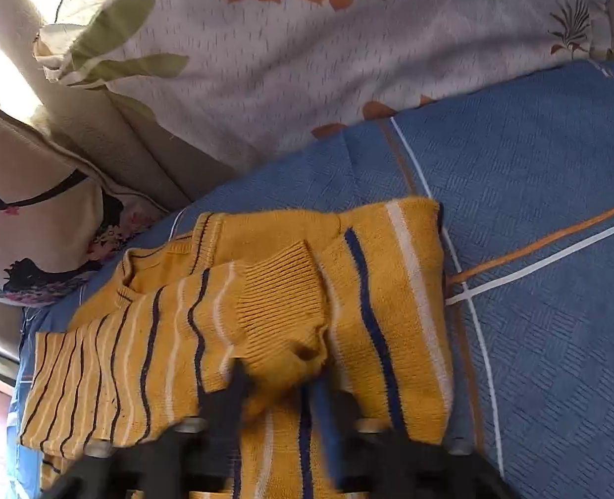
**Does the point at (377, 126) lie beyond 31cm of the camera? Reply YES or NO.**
NO.

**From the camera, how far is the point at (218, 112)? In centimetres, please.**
20.3

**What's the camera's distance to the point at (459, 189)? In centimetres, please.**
15.0

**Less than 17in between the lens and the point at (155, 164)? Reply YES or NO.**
YES.

